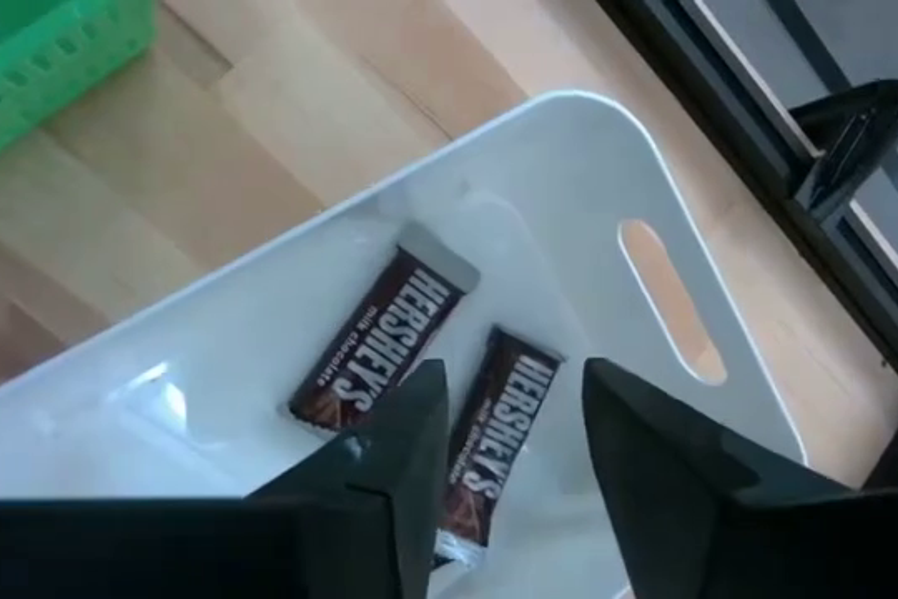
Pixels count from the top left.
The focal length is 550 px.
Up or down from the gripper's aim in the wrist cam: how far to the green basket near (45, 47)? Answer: I'd say 2.6 inches up.
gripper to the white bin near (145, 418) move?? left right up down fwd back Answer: Should be 4.6 inches to the left, 1.6 inches down and 2.0 inches forward.
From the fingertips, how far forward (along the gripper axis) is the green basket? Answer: 1.5 inches or so.
